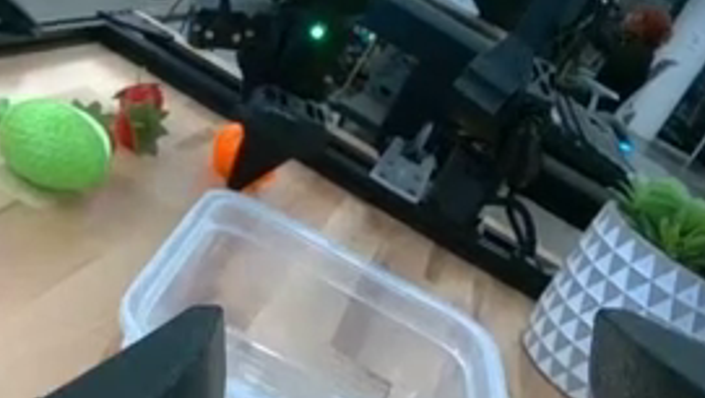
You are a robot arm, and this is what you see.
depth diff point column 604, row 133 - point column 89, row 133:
0.272 m
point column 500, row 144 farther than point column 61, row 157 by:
0.250 m
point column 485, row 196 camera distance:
0.785 m
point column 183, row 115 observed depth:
0.770 m
